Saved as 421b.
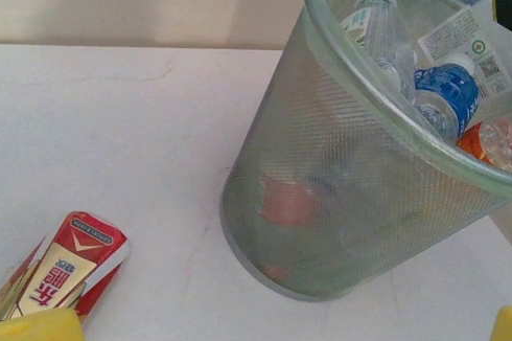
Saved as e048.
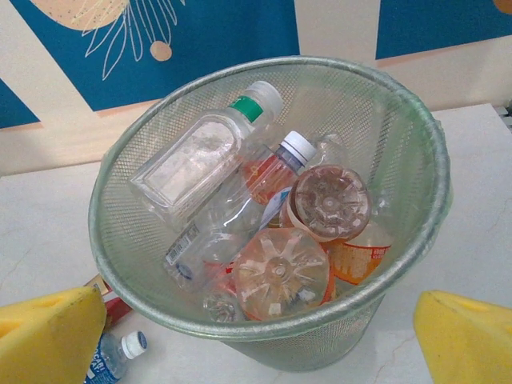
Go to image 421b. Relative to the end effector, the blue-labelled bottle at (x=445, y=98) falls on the right.
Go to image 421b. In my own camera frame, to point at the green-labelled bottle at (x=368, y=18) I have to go up.
